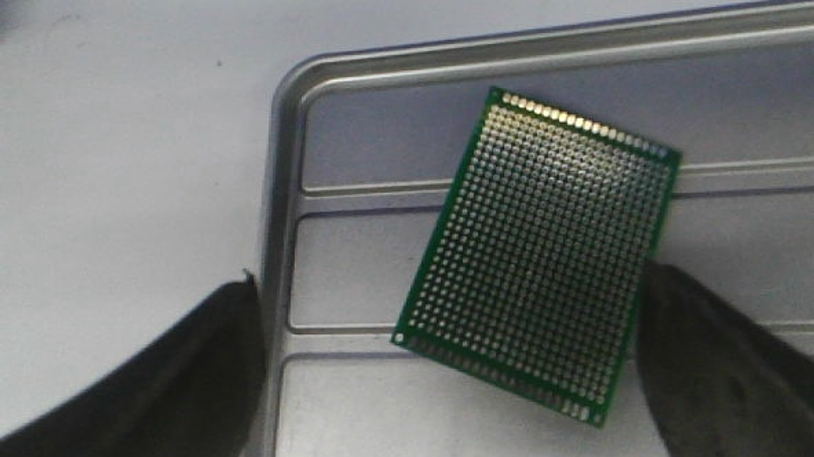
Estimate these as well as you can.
the grey metal tray located at [766, 91] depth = 8 in
the grey metal tray located at [766, 91] horizontal side vs hand = right
